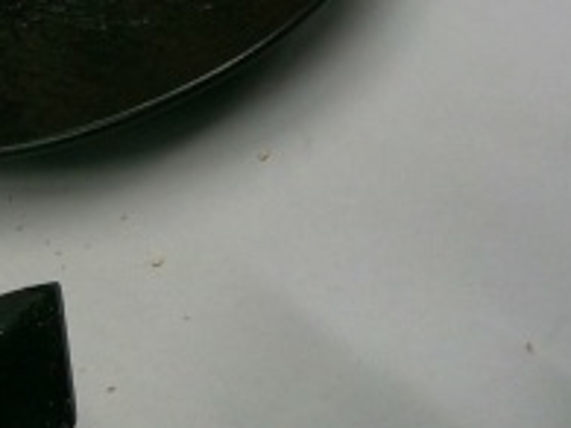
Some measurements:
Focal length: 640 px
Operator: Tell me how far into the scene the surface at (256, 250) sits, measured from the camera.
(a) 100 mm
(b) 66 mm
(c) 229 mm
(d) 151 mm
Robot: (d)
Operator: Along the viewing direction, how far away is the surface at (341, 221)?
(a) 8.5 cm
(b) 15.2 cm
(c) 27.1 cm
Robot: (b)
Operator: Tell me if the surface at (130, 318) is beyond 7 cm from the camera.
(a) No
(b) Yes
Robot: (b)
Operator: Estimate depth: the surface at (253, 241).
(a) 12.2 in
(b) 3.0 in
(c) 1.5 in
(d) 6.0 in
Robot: (d)
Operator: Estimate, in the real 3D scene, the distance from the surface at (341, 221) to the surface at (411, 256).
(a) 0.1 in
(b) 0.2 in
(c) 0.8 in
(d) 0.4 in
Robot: (c)
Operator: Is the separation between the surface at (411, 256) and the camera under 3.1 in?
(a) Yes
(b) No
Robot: (b)
